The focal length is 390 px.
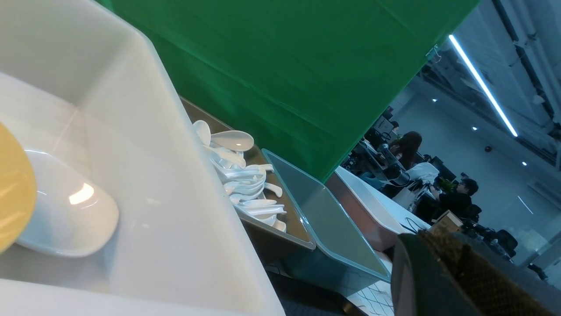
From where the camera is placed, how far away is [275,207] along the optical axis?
63.8 centimetres

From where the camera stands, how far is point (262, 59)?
2.329 feet

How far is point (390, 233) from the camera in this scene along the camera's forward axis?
1253 millimetres

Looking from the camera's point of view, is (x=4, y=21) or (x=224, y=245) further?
(x=4, y=21)

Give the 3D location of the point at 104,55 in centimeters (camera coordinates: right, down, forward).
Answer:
(-25.3, -15.4, 56.9)

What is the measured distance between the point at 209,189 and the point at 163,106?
5.65 inches

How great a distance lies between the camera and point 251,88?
2.451 feet

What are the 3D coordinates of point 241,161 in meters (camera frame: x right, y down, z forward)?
(-0.074, -0.002, 0.728)

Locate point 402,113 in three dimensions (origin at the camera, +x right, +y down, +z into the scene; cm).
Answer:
(192.0, -79.0, 627.6)

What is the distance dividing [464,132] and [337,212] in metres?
6.13

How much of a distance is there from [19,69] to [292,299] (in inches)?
20.47

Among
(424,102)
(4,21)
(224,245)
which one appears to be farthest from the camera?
(424,102)

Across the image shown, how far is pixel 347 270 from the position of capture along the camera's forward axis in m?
0.69

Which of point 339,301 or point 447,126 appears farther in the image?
point 447,126

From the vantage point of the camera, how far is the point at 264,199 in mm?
668

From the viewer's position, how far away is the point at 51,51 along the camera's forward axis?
54.7 centimetres

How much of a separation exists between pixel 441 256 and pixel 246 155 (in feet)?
2.34

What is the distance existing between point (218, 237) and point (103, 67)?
392 mm

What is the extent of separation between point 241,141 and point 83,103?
281 millimetres

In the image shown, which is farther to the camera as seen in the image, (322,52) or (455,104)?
(455,104)

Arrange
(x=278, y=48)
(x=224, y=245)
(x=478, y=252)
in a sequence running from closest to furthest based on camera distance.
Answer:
1. (x=478, y=252)
2. (x=224, y=245)
3. (x=278, y=48)

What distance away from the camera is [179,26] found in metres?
0.64

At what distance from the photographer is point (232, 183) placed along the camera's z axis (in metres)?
0.59
